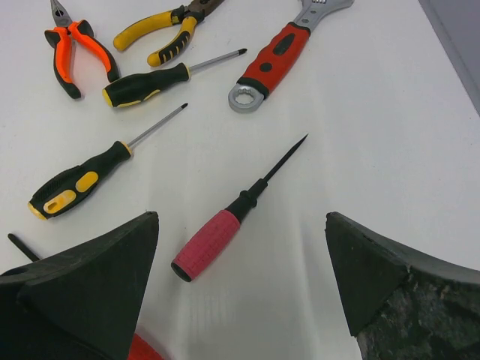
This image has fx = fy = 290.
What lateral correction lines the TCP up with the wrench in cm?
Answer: 3.6 cm right or so.
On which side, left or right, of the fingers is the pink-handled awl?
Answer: The answer is left.
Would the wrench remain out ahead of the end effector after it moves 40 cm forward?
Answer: No
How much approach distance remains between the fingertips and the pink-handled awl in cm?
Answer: Approximately 2.2 cm.
